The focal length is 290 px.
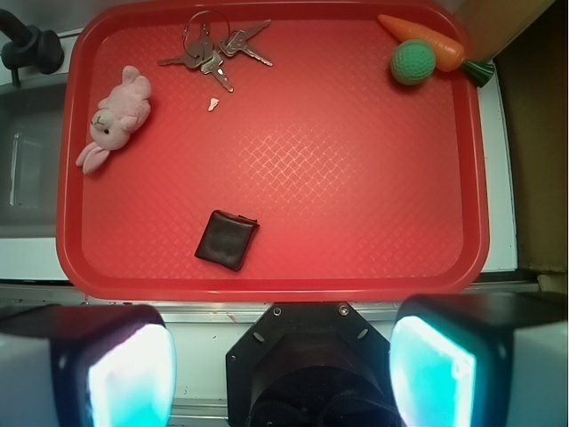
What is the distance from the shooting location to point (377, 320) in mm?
272

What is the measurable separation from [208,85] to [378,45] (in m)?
0.176

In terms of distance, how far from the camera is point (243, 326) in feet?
0.909

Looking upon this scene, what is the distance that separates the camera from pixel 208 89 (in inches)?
11.39

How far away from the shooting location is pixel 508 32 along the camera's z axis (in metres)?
0.225

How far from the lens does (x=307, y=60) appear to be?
0.287 meters

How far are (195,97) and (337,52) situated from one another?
0.149 m

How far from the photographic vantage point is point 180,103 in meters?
0.289

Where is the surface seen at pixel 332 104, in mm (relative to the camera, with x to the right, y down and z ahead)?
(60, -111, 284)

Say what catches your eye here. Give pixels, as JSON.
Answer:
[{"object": "ball", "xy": [412, 62]}, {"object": "carrot", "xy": [428, 41]}]

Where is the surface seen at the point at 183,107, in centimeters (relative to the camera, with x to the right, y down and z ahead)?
(-8.6, -11.0, 28.9)

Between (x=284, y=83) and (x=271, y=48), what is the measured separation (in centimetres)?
4.0

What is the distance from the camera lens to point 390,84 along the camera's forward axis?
0.283m

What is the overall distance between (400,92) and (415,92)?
15 millimetres

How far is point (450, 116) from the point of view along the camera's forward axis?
28.0 centimetres
